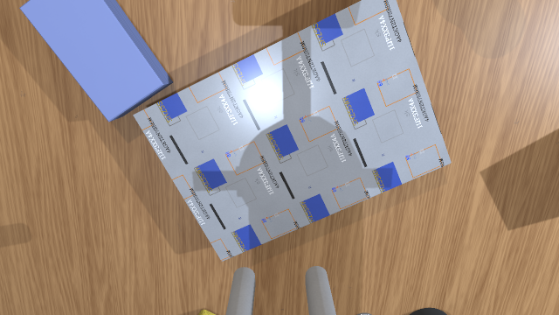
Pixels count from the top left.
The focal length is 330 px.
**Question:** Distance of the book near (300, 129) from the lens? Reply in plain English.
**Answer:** 21.3 cm.

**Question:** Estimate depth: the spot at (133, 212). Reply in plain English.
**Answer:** Depth: 25.5 cm.

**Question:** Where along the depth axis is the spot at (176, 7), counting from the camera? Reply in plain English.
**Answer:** Depth: 21.5 cm.

